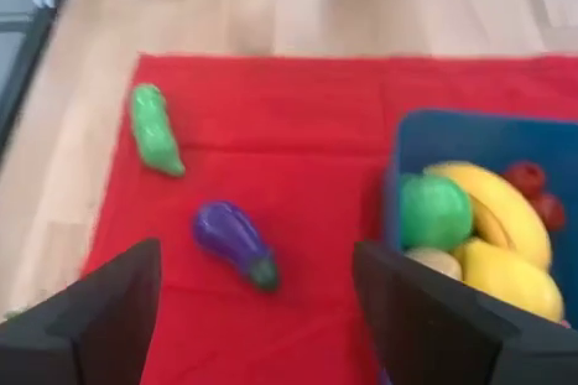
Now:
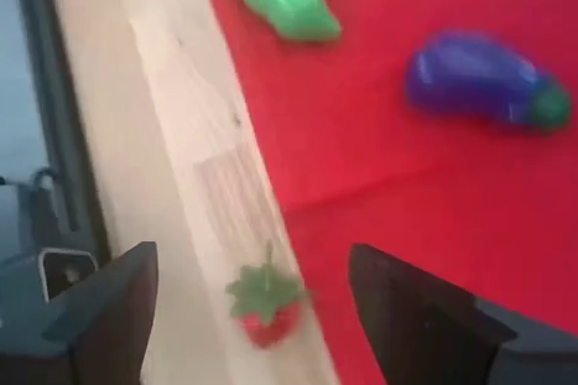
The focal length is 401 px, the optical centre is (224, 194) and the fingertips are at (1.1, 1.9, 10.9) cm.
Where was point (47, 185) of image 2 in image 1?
out of view
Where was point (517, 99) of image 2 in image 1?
[244, 261]
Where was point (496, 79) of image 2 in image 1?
[239, 243]
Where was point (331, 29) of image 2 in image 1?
[175, 168]
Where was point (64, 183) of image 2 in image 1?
out of view
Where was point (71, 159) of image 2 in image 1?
out of view
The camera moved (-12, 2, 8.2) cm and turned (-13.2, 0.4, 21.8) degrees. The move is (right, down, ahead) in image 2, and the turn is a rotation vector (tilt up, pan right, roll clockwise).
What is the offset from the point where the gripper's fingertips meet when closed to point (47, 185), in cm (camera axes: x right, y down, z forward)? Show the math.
In image 1: out of view, so can't triangulate
Depth by eye ≈ 24.7 cm
Right of the camera = (x - centre x) × depth / focal length = (47 - 224) × 24.7 / 401 = -10.9 cm
Down from the camera = (y - centre y) × depth / focal length = (185 - 194) × 24.7 / 401 = -0.6 cm
Offset = (right, down, depth) - fingertips = (-10.9, -0.6, 24.7) - (1.1, 1.9, 10.9) = (-12.0, -2.5, 13.8) cm
If I closed now, would that point be between the fingertips? no
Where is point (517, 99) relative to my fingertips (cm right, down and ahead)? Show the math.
In image 1: (244, 261)
Lens distortion: small
Without the rotation = (244, 261) rotated by (13.2, -0.4, -21.8) degrees = (247, 159)
Parallax in x = 247 - 517 = -270 px
Pixels from centre = 247 - 224 = 23 px
Depth = (focal length × move right - pixels from centre × move ahead) / parallax = (401 × (-12) - 23 × 8.2) / (-270) = (-4812 - 188.6) / (-270) = -5000.6 / (-270) = 18.5 cm
Right of the camera ≈ 13.8 cm
Down from the camera ≈ -4.4 cm
Offset = (right, down, depth) - fingertips = (13.8, -4.4, 18.5) - (1.1, 1.9, 10.9) = (12.7, -6.3, 7.6) cm
If I closed now, would that point be between the fingertips? no
